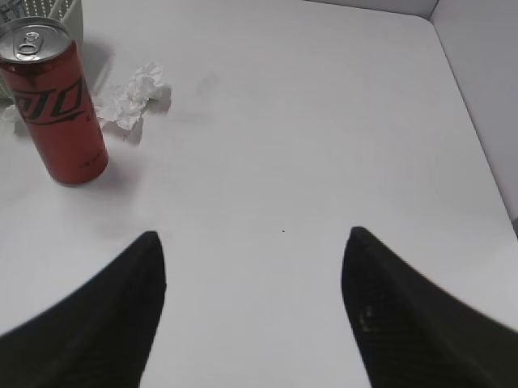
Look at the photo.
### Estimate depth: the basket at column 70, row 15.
41.8 cm

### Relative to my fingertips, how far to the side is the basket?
18.7 cm to the left

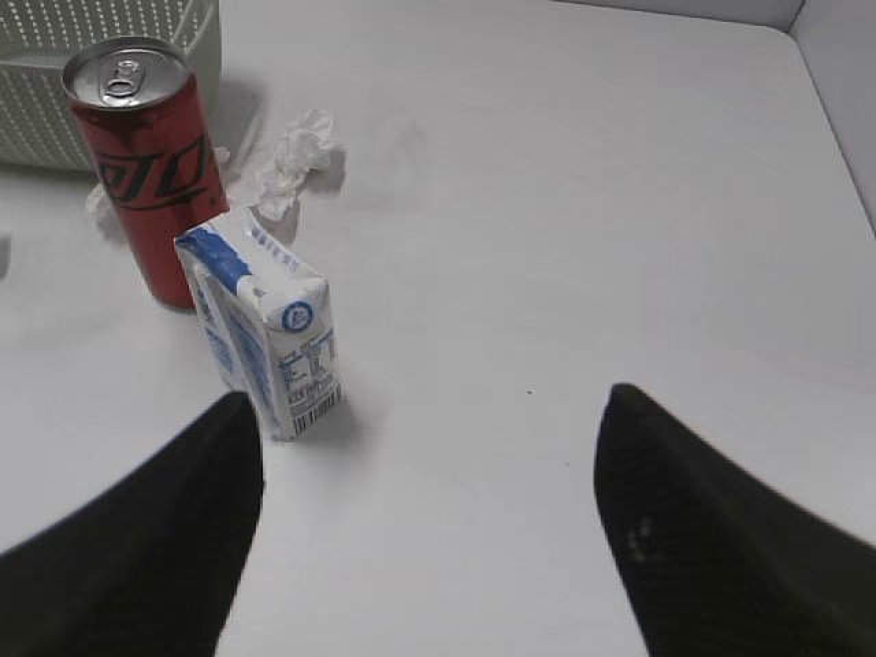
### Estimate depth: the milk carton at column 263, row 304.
26.4 cm

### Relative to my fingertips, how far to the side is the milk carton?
6.5 cm to the left

